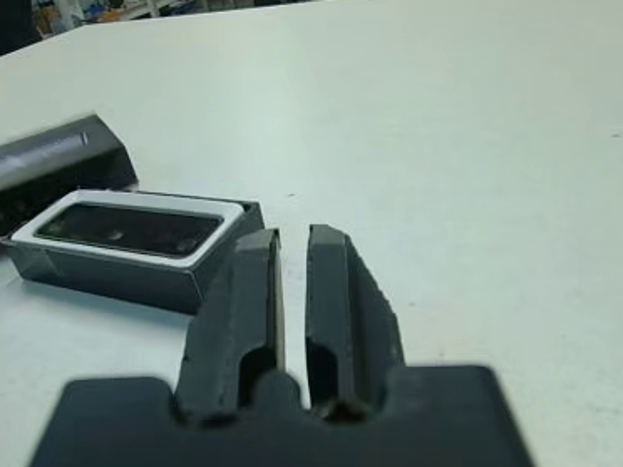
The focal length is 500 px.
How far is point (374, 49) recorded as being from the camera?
45.0 centimetres

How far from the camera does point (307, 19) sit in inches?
23.93

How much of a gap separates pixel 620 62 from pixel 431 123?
0.137 meters

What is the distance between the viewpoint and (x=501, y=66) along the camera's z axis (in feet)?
1.175

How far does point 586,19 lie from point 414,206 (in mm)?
311

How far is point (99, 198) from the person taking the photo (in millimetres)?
225

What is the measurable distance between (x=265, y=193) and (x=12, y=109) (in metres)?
0.375

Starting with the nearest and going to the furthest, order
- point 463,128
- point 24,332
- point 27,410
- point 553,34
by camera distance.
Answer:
point 27,410 < point 24,332 < point 463,128 < point 553,34

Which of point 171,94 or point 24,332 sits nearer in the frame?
point 24,332

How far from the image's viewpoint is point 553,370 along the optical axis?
0.133 metres

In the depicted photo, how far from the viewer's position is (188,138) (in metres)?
0.339

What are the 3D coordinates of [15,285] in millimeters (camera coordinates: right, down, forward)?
(-131, 23, 215)

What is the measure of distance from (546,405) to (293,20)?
587 mm

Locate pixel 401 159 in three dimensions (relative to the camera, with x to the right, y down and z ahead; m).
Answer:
(0.046, -0.038, 0.259)

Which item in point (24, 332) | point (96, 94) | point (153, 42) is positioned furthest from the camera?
point (153, 42)

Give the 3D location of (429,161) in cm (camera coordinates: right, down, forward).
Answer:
(5.9, -3.6, 25.2)

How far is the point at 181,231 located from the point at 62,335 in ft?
0.190

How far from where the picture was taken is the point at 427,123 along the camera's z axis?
295 millimetres

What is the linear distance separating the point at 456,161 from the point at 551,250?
82mm

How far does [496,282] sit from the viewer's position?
0.167 meters

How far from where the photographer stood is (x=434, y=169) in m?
0.244

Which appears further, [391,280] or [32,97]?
[32,97]

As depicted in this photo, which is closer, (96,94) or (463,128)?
(463,128)
